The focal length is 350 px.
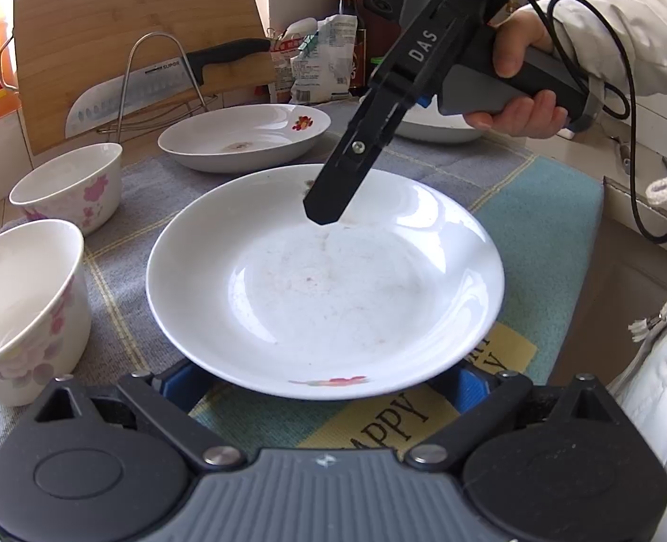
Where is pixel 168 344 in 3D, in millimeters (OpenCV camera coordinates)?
(-83, 37, 161)

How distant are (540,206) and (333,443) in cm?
28.1

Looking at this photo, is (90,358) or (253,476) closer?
(253,476)

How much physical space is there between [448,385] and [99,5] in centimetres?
52.1

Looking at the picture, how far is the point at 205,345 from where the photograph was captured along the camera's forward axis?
0.435 feet

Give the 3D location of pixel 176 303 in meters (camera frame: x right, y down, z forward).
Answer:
(-0.071, 0.015, 0.149)

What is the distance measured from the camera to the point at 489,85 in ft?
0.564

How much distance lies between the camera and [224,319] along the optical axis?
16.6 centimetres

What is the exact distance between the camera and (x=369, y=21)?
52.7cm

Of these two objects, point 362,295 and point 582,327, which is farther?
point 582,327

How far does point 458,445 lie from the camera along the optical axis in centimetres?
6.2

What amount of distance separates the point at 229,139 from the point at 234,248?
22.2cm

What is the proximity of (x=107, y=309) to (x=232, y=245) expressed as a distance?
0.284 feet

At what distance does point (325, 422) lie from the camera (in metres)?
0.135

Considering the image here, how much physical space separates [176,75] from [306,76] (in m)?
0.219

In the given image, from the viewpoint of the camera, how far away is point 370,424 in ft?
0.442

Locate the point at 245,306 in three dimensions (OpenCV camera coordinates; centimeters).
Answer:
(-4.5, 1.8, 17.6)

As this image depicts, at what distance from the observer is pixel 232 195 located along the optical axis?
21.9 cm

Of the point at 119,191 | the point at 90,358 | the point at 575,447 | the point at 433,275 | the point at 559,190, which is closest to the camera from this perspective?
the point at 575,447

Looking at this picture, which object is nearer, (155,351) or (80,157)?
(155,351)

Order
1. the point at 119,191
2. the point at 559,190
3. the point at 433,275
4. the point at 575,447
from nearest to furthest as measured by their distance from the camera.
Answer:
the point at 575,447 < the point at 433,275 < the point at 119,191 < the point at 559,190

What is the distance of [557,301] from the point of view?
0.188 m

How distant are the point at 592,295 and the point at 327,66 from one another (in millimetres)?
601
